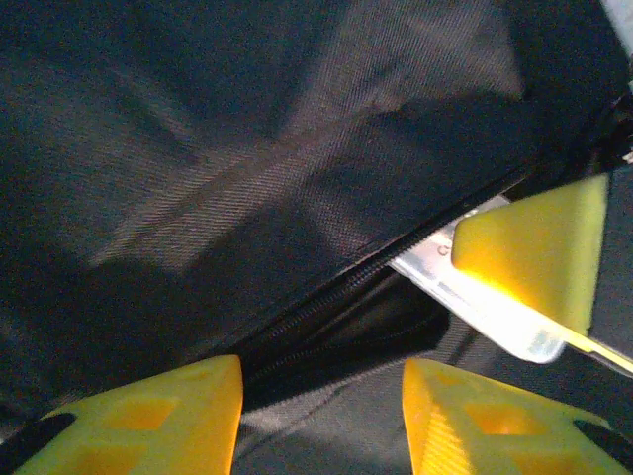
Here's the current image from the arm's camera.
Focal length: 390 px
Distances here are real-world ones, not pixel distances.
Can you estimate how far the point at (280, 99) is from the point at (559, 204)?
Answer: 8.0 cm.
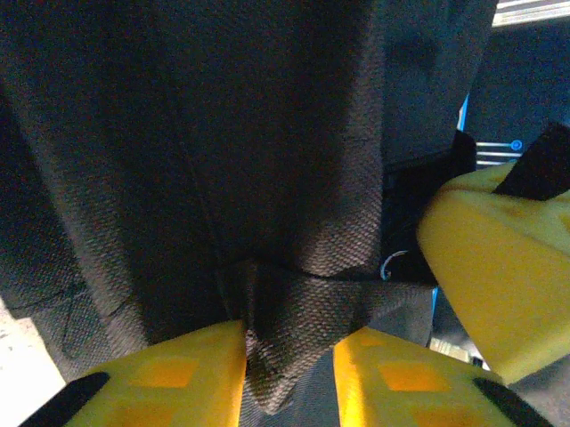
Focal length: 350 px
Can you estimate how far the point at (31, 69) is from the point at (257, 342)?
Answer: 8.3 cm.
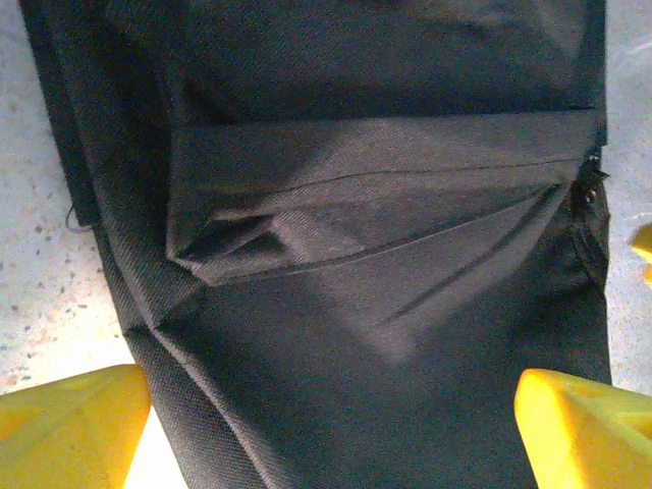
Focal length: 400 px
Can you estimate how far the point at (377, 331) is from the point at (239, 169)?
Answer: 9.7 cm.
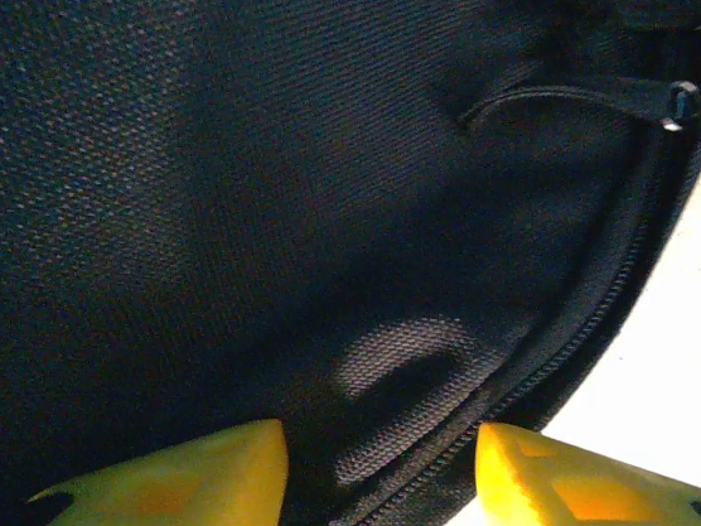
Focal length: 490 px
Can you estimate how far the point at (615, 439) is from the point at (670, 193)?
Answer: 11.8 cm.
